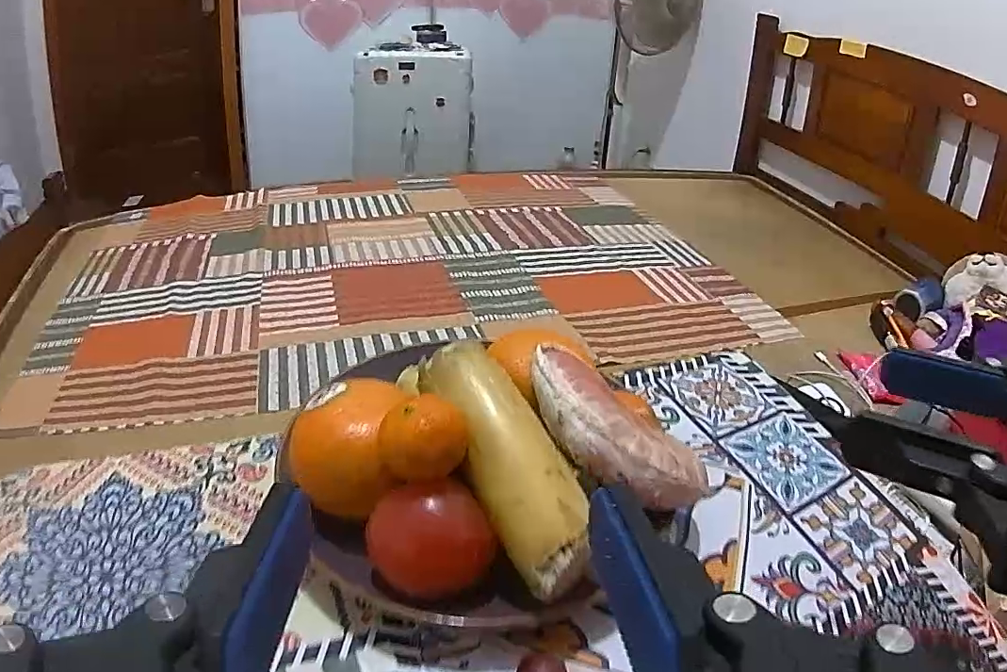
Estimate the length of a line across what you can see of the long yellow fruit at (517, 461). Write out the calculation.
True span: about 3.6 cm
Edge pixels: (473, 489), (552, 441)
Apparent span = sqrt((552 - 473)^2 + (489 - 441)^2) = 92 px
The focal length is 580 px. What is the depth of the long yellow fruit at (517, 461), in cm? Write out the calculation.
Distance from the camera = focal length * true span / apparent span = 580 * 3.6 / 92 = 22.7 cm
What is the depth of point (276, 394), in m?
0.646
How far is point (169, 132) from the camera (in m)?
2.286
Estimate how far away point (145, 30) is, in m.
2.004
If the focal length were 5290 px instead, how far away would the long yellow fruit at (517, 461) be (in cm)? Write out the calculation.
Distance from the camera = focal length * true span / apparent span = 5290 * 3.6 / 92 = 207.0 cm
